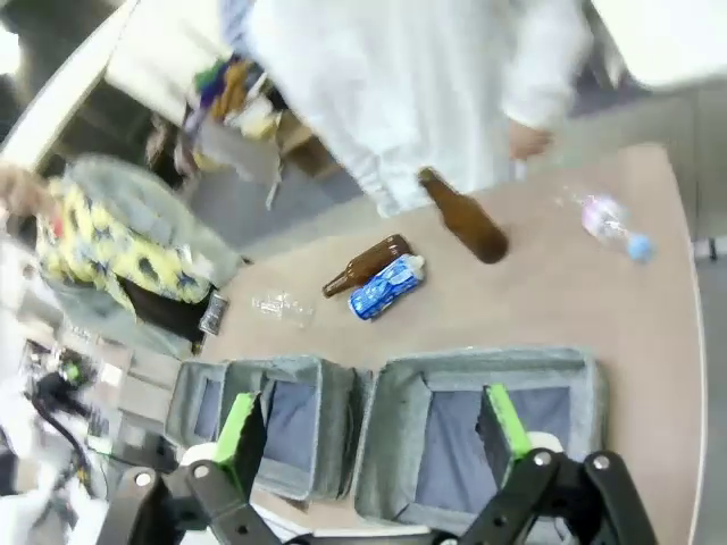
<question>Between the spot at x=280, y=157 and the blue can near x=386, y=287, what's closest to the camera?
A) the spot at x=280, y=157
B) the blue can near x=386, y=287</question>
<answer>B</answer>
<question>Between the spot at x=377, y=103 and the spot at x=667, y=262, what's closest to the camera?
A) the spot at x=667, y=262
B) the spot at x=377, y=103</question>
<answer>A</answer>
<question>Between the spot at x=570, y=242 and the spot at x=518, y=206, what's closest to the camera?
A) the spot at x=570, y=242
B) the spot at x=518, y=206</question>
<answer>A</answer>
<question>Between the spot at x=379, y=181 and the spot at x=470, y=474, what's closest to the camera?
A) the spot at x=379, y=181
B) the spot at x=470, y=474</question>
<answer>B</answer>
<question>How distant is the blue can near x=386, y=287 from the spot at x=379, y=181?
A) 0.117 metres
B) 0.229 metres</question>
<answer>B</answer>
